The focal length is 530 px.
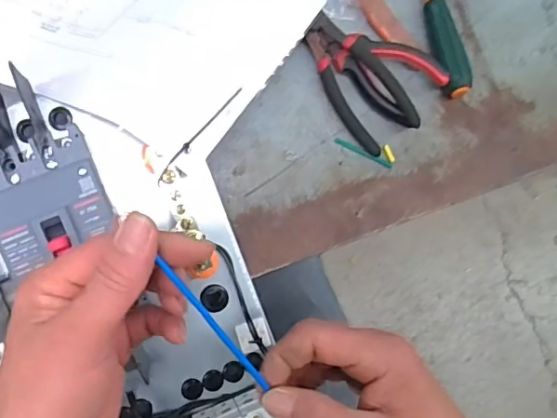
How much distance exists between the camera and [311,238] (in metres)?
0.44

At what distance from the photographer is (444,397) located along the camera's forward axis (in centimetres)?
30.3

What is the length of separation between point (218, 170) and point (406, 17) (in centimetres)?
22.1

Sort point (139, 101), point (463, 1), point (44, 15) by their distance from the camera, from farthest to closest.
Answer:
point (463, 1)
point (44, 15)
point (139, 101)

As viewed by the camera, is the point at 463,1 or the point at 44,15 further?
the point at 463,1

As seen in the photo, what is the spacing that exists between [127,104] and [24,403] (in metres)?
0.23

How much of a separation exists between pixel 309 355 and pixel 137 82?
237 millimetres

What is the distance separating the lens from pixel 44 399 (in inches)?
8.41

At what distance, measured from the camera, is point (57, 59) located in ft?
1.35

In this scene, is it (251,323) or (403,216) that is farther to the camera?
(403,216)

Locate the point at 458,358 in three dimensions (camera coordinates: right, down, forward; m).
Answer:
(0.353, 0.306, 1.077)

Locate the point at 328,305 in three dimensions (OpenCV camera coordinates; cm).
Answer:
(5.0, 10.5, 55.7)

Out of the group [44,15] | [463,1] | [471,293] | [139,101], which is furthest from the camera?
[471,293]

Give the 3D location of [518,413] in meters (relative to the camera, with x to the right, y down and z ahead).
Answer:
(0.474, 0.417, 1.083)

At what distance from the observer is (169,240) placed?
25.6 cm

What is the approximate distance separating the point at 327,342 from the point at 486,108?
0.966 ft

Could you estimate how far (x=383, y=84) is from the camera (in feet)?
1.53

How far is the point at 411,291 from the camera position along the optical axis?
1103mm

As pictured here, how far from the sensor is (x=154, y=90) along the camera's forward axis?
1.286 feet

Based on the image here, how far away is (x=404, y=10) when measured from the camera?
0.51 m

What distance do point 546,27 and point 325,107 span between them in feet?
0.71

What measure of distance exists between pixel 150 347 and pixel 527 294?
3.102 ft
